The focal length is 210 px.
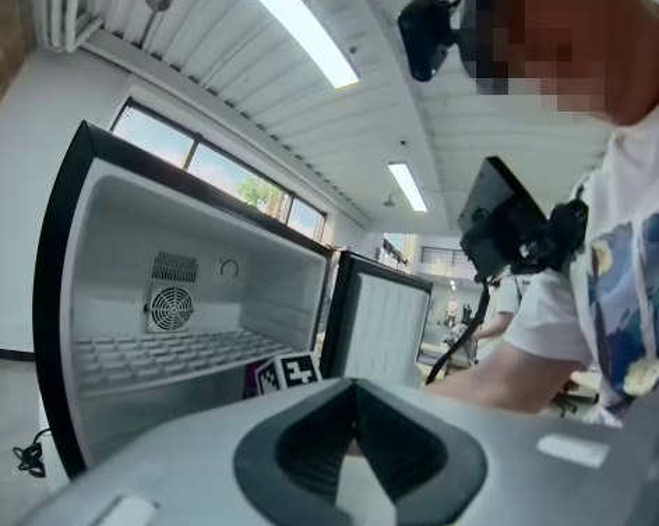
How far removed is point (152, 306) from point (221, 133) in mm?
2418

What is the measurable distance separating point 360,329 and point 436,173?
2.33m

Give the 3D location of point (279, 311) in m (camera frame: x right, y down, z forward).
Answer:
(-0.099, 0.096, 0.406)

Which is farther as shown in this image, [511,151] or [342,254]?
[511,151]

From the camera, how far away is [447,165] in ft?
6.93

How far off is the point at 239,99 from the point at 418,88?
65.68 inches

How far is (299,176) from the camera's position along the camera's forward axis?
289.4 cm

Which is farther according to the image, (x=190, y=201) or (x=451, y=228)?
(x=451, y=228)

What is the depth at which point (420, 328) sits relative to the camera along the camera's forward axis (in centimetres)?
57.8

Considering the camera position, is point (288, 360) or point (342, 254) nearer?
point (288, 360)

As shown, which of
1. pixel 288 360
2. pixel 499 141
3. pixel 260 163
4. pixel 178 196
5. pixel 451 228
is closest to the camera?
pixel 178 196

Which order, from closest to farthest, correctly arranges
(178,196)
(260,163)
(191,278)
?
(178,196) < (191,278) < (260,163)

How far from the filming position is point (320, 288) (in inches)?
14.80

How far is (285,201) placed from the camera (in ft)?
10.54

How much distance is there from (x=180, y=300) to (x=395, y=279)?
0.46 metres

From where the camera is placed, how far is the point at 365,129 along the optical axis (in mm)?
1949

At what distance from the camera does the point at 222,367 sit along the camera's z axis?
0.25 meters

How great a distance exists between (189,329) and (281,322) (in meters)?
0.18

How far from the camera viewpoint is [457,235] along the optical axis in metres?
3.37

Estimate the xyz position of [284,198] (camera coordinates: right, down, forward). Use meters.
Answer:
(-0.706, -0.996, 3.198)

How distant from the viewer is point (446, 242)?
3.52 metres

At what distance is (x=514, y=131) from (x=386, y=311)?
2.12 meters

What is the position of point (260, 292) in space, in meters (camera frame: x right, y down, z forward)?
(-0.148, 0.061, 0.438)
